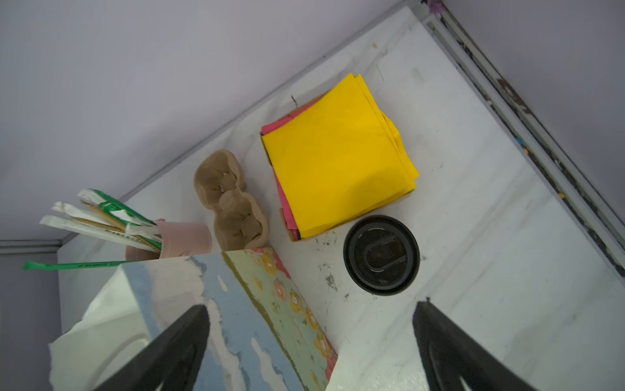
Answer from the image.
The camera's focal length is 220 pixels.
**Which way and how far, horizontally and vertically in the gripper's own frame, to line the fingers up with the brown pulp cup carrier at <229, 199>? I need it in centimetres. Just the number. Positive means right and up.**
(-14.8, -12.0)

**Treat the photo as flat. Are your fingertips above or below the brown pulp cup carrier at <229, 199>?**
below

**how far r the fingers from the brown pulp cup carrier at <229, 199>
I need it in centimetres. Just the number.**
36.2

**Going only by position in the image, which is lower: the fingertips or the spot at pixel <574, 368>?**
the spot at pixel <574, 368>

